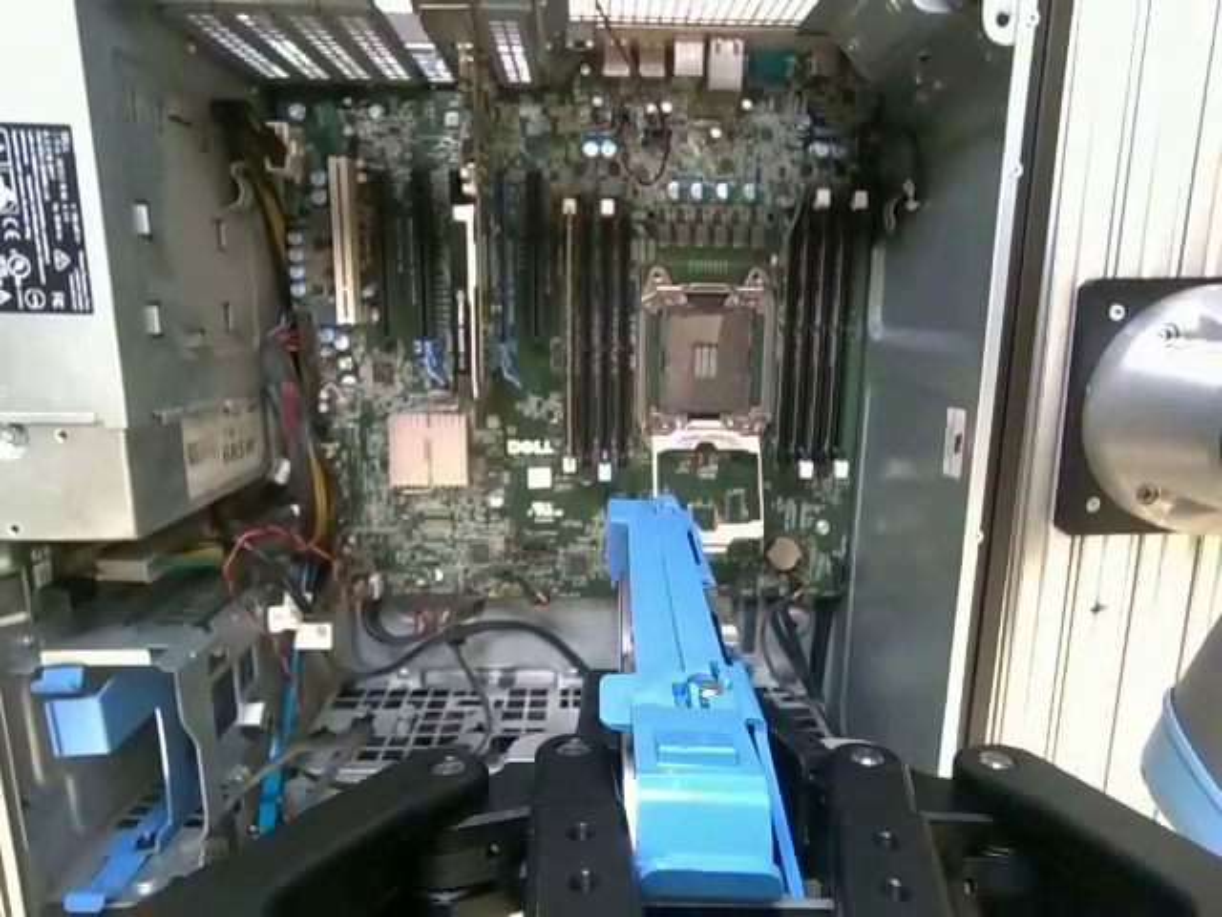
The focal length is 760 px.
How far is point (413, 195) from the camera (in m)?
0.410
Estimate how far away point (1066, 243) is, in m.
0.464
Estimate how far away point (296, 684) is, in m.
0.407
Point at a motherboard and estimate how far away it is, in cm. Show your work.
Position in the image: (579, 295)
Opposite edges: (570, 80), (604, 593)
Size in the image = √((604 − 570)² + (593 − 80)²) = 514 px
True size ≈ 29.1 cm
Distance = focal length × true size ÷ size in the image = 760 × 29.1 ÷ 514 = 43.0 cm
